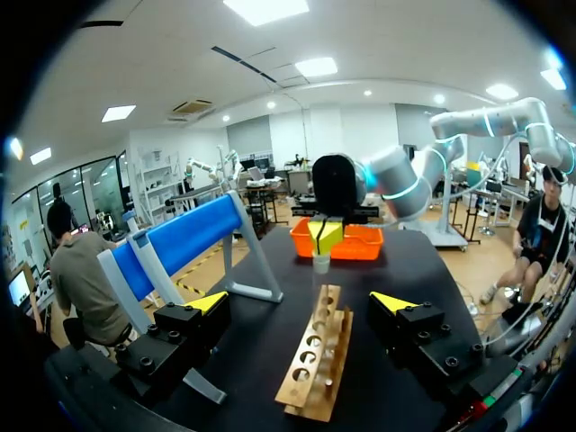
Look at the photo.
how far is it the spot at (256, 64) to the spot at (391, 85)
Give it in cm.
257 centimetres

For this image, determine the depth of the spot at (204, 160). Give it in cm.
503 centimetres

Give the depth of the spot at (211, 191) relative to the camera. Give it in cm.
311 centimetres

